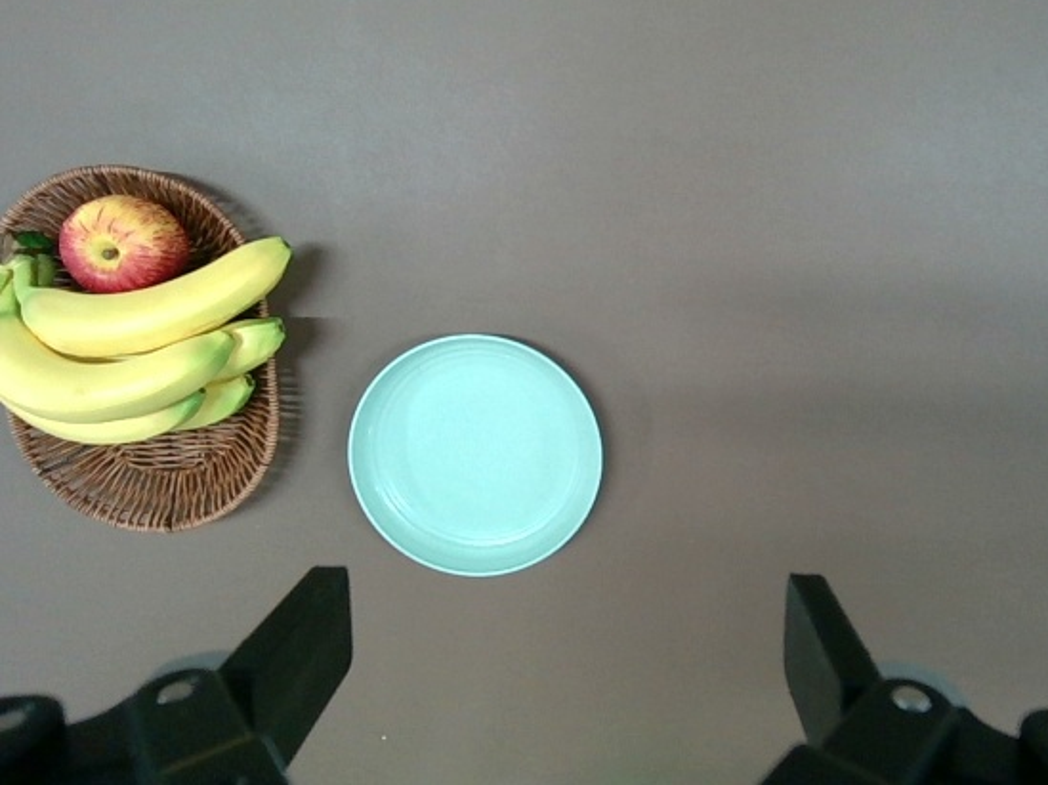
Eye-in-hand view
Not the length, the width: how wide is the mint-green plate?
20.3 centimetres

Could you check which is nearer to the camera, the wicker basket or the red-yellow apple?
the red-yellow apple

